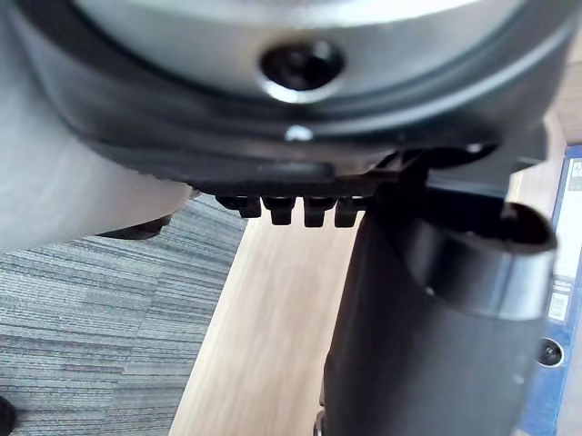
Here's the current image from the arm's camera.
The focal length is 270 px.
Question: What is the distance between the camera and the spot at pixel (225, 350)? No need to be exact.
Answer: About 52 centimeters

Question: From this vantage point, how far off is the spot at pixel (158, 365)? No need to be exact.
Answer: About 50 centimeters

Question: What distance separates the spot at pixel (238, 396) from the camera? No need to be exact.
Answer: About 52 centimeters

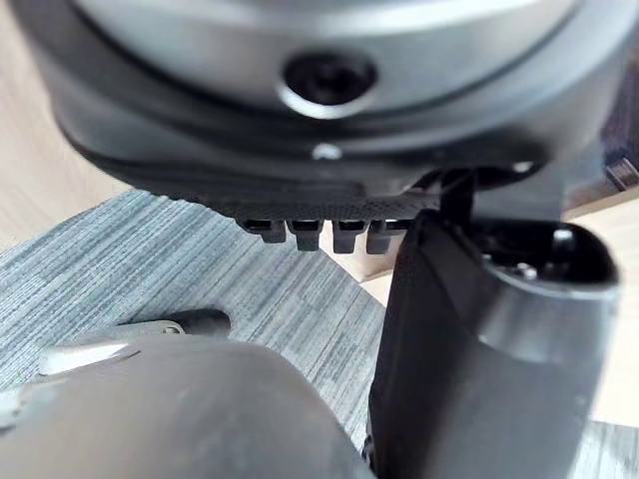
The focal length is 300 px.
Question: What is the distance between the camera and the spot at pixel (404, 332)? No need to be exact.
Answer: About 6 centimeters

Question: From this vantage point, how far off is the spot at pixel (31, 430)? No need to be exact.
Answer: About 8 centimeters

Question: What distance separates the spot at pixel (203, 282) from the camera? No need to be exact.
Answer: About 56 centimeters

